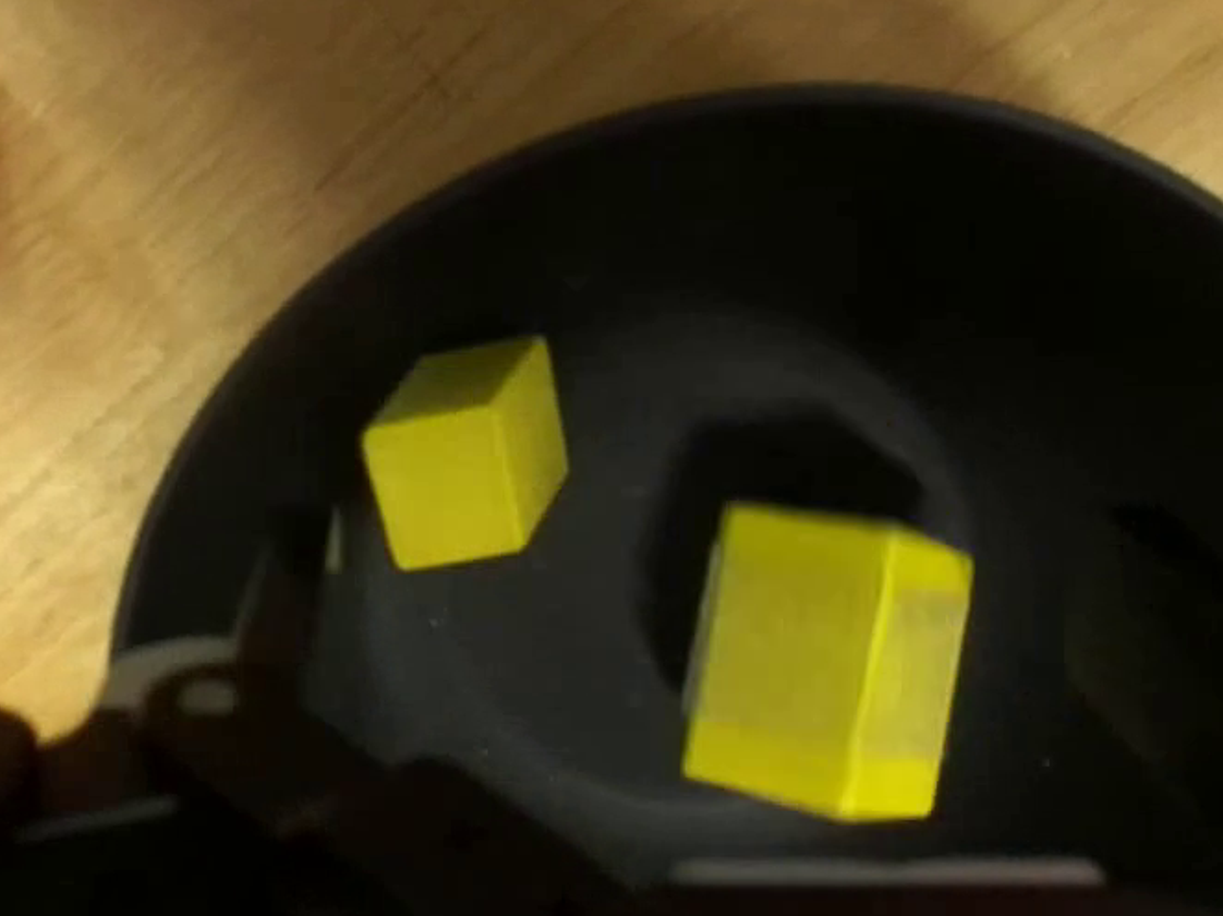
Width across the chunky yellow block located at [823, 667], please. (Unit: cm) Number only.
3.8

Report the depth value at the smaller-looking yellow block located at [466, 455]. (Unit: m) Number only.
0.188

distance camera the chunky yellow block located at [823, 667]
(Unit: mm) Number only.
195

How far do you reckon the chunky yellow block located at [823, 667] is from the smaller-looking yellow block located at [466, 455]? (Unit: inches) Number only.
2.4

